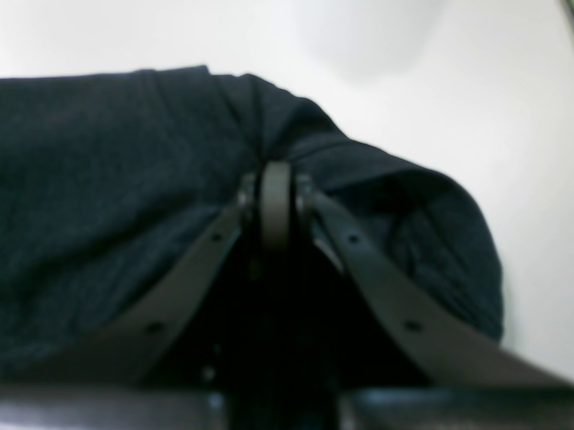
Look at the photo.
Q: Could you estimate how far the surface at 556,322 is from the camera? Roughly is fine.
A: 146 mm.
Q: Please tell me the depth of the surface at 398,25 as seen from the camera. Roughly is fine.
A: 173 mm.
Q: Camera-to-surface at 251,22 range? Roughly is fine.
A: 160 mm.
Q: How far into the scene is the surface at 36,266, counting from the camera? Roughly is fine.
A: 117 mm.
Q: how far away is the surface at 427,61 from the camera in this shot
Roughly is fine.
A: 170 mm.
Q: depth from camera for the surface at 29,322
Roughly is fine.
A: 116 mm.
